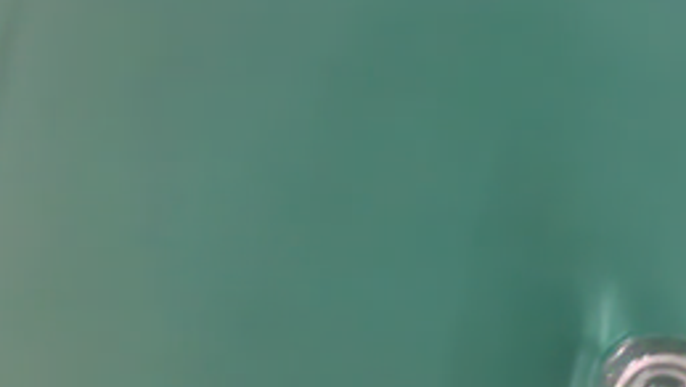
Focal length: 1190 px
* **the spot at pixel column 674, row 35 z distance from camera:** 44.2 centimetres
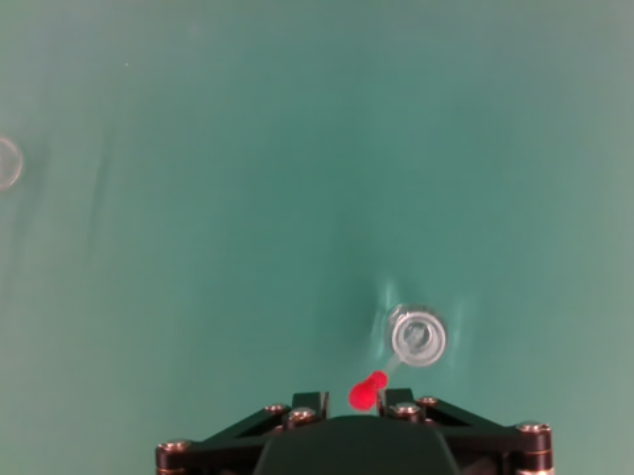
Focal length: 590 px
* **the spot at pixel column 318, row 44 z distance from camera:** 50.3 centimetres
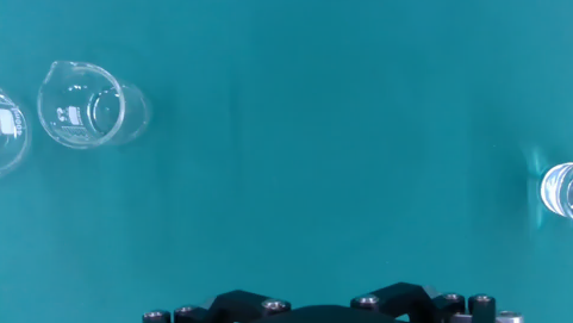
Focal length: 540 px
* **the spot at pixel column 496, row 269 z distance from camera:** 44.4 centimetres
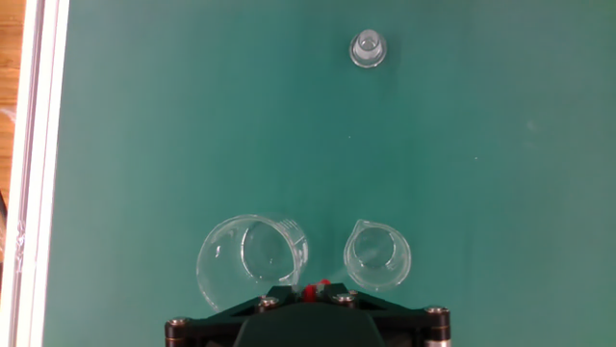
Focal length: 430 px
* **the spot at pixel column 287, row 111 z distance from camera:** 47.2 centimetres
